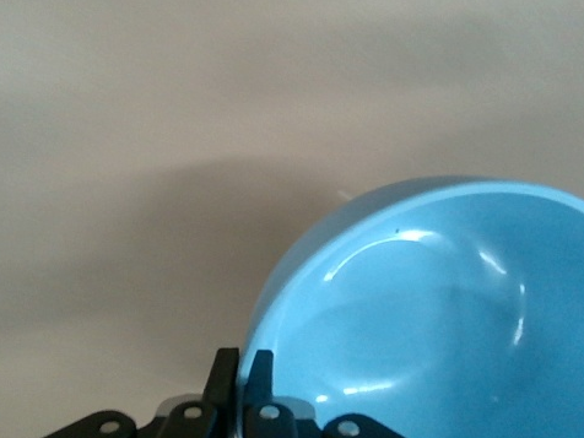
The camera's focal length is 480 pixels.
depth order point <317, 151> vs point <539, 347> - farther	point <317, 151>
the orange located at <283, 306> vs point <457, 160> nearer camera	not in frame
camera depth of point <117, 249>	0.245 m
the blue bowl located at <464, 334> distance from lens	0.199 m
